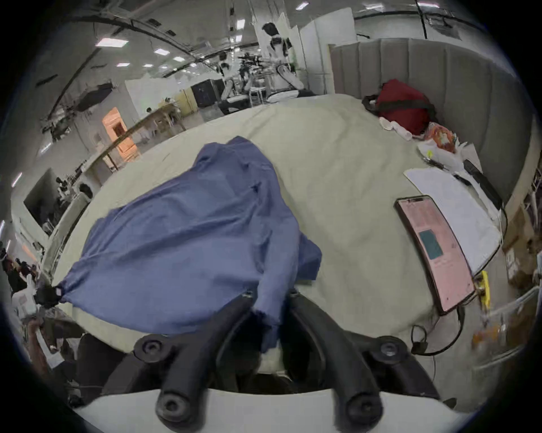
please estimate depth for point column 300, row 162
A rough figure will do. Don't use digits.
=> Twenty-nine centimetres
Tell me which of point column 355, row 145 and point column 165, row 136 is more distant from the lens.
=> Point column 165, row 136
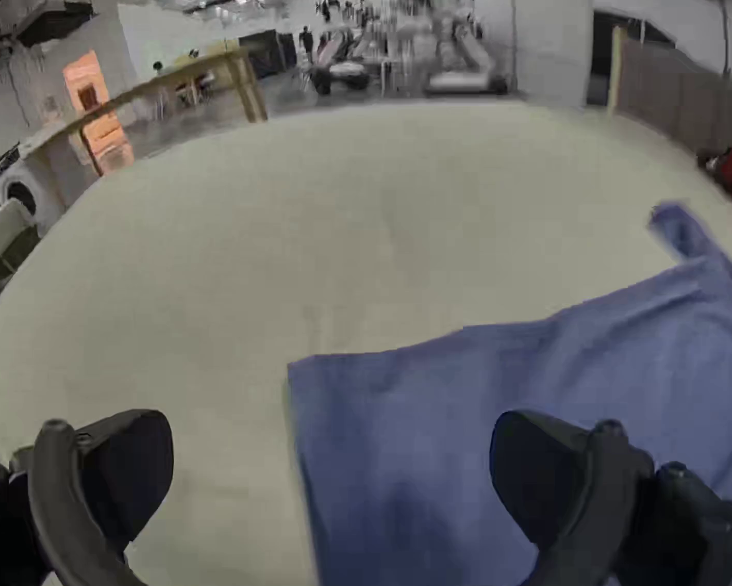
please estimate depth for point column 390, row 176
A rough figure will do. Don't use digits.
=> Thirty-eight centimetres
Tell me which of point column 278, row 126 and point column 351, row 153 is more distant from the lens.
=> Point column 278, row 126
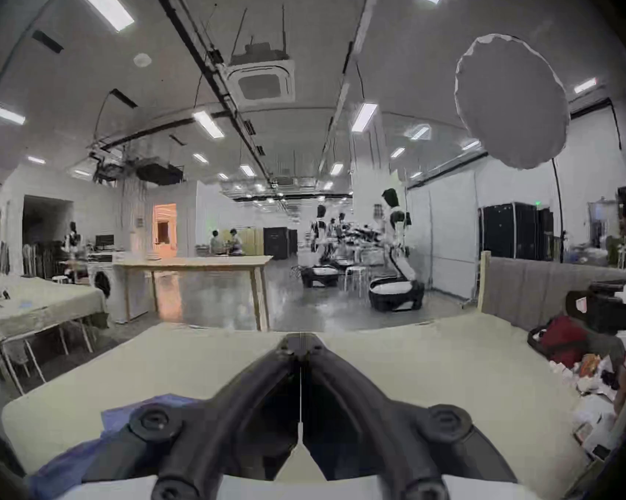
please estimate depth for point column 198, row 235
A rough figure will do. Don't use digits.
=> Six hundred thirty-eight centimetres
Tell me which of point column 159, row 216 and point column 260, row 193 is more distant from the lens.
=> Point column 260, row 193
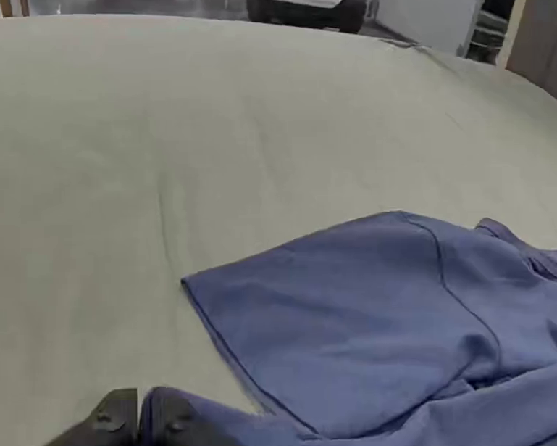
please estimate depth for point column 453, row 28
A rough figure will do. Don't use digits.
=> Two hundred fifty-seven centimetres
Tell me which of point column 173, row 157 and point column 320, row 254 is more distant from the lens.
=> Point column 173, row 157
